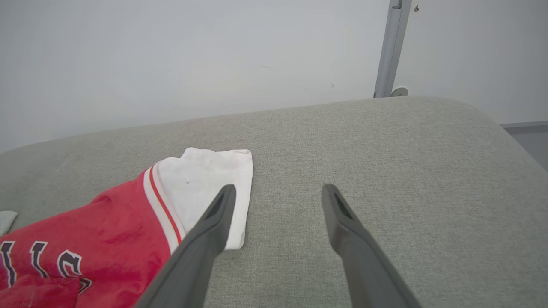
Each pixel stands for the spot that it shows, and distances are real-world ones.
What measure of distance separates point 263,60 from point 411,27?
0.351 meters

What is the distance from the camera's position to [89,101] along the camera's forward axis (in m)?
0.533

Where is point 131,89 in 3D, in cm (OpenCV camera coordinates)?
(-35.1, -15.7, 51.4)

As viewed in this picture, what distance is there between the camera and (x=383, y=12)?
0.410m

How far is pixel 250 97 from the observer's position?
531 millimetres

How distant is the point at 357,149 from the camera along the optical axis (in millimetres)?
279

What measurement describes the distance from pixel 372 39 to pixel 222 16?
31.2 centimetres

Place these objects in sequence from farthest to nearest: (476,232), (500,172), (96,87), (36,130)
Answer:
(36,130)
(96,87)
(500,172)
(476,232)

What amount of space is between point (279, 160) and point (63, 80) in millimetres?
594

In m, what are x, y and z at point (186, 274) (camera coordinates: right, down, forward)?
(-0.026, 0.036, 0.063)

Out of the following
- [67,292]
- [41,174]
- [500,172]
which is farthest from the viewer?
[41,174]

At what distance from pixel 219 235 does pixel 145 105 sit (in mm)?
577

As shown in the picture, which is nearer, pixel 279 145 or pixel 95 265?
pixel 95 265

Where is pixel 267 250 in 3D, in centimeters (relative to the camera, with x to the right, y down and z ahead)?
(-0.6, 9.3, 20.3)

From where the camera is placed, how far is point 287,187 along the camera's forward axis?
0.249 metres

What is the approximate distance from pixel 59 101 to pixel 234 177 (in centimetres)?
60.5

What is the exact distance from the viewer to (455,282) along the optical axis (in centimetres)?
16.7

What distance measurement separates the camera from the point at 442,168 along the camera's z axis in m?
0.246

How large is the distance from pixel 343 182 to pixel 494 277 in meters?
0.148

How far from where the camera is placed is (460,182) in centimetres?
23.0

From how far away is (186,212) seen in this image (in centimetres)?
21.7

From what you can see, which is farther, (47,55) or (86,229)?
(47,55)
